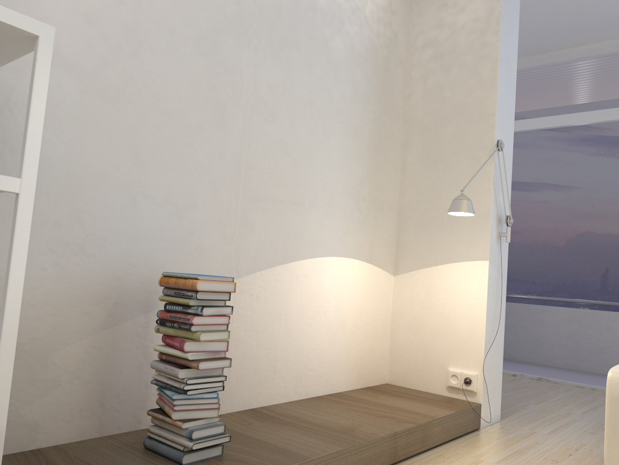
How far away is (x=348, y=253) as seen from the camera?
3535 mm

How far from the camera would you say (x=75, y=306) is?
212 centimetres

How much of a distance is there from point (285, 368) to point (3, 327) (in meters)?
1.81

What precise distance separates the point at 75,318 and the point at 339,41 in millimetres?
2334

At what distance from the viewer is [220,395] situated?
2.70 meters

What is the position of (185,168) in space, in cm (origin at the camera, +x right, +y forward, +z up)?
(-58, 252, 30)

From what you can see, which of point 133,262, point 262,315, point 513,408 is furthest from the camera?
point 513,408

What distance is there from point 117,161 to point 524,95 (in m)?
6.23

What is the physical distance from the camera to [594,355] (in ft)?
20.9

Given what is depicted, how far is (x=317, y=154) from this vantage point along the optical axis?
3276 millimetres

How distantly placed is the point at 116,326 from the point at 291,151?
4.57 ft

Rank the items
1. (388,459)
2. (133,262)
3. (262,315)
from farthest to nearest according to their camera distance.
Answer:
(262,315) > (388,459) > (133,262)

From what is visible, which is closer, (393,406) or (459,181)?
(393,406)

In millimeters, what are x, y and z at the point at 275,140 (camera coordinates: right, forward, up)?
(-187, 2995, 515)

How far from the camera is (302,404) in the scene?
3.04 m

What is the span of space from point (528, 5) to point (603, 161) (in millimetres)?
6194

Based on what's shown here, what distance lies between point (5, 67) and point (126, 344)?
3.84 feet

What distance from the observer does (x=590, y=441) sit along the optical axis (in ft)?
11.1

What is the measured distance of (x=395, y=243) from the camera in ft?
13.1

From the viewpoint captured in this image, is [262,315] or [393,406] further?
[393,406]

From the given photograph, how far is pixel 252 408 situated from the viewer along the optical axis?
2.87 m

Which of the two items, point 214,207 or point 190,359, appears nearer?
point 190,359

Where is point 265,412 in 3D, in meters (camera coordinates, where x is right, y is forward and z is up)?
(-0.23, 2.80, -0.94)
